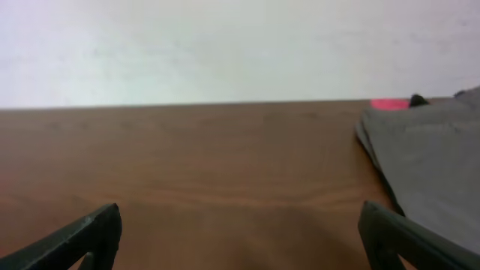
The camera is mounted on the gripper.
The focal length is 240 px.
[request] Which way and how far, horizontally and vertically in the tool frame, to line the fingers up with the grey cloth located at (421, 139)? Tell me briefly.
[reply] Move 27.0 centimetres right and 8.5 centimetres down.
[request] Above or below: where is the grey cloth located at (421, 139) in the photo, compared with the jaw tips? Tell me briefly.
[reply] In the photo, the grey cloth located at (421, 139) is above the jaw tips.
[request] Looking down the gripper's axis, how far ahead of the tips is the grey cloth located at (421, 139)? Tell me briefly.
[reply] About 25.2 centimetres.
